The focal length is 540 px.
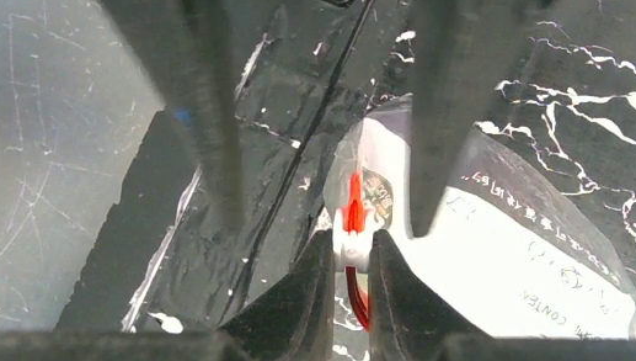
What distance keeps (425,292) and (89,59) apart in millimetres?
429

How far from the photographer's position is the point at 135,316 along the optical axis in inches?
16.65

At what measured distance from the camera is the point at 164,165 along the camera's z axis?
43.0 centimetres

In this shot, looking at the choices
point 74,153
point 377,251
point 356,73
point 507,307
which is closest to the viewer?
point 377,251

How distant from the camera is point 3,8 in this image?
1.549 feet

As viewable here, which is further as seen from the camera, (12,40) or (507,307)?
(12,40)

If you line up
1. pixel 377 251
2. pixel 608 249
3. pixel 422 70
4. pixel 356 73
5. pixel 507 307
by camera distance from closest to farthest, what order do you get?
1. pixel 377 251
2. pixel 422 70
3. pixel 507 307
4. pixel 608 249
5. pixel 356 73

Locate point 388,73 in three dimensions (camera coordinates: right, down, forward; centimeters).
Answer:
(5.5, -8.3, 40.7)

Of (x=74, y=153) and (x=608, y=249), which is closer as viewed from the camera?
(x=608, y=249)

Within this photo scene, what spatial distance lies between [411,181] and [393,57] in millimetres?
275

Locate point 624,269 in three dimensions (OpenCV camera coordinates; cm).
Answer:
(21.6, 6.3, 36.0)

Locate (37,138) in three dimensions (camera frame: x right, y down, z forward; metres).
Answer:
(-0.228, -0.035, 0.453)

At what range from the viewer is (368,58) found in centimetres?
41.2

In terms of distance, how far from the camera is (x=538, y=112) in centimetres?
38.1

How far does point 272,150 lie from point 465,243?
0.250 metres

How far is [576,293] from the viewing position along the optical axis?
19.1 centimetres

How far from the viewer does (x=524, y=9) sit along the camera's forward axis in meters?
0.105

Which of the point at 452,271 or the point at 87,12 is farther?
the point at 87,12

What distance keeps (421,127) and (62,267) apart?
38.1cm

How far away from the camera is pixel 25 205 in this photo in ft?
1.473

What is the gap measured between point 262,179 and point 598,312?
0.276 metres

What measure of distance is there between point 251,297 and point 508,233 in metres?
0.260

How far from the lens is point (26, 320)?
0.439 m
